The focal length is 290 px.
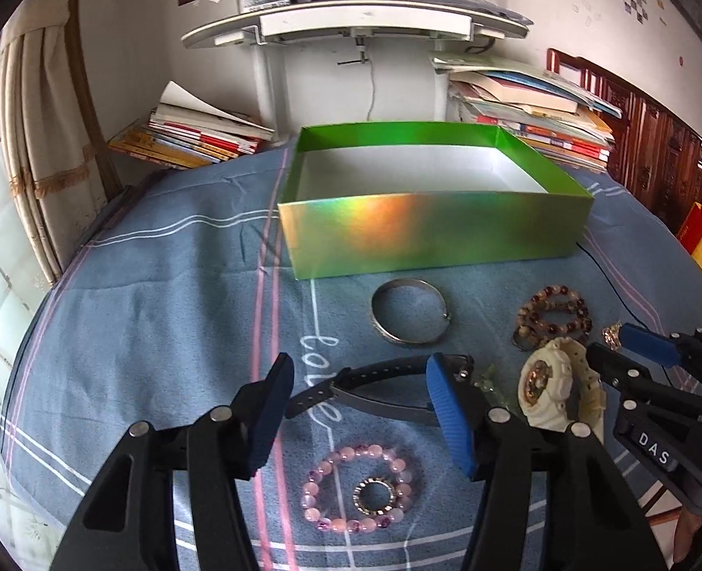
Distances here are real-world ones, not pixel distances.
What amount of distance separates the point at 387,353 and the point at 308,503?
10.9 centimetres

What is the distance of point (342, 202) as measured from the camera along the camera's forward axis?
189 mm

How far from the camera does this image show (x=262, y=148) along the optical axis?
48.3 cm

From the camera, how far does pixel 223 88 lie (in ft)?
1.550

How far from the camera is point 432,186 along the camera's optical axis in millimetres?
336

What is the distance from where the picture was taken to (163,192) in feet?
1.350

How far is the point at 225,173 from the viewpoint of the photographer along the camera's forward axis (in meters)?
0.420

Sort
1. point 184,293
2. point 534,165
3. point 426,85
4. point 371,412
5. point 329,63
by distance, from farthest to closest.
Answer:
point 426,85
point 329,63
point 534,165
point 184,293
point 371,412

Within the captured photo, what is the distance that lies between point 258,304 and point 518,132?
485 millimetres

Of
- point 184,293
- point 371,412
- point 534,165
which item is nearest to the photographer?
point 371,412

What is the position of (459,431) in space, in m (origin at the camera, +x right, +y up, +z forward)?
(0.030, -0.041, 0.070)

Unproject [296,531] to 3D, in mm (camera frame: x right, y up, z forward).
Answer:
(-30, -130, 112)

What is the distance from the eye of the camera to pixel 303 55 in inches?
17.90

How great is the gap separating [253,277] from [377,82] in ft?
1.702

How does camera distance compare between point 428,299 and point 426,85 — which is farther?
point 426,85

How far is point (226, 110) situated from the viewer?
499 mm

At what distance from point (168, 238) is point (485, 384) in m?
0.365

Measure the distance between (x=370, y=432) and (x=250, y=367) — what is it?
0.091m

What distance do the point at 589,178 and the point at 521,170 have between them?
0.603 feet

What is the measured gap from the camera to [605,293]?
0.205 m

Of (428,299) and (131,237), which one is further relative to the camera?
(131,237)

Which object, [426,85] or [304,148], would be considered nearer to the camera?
[304,148]

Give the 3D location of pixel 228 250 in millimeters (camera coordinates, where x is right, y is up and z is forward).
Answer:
(-127, 36, 282)
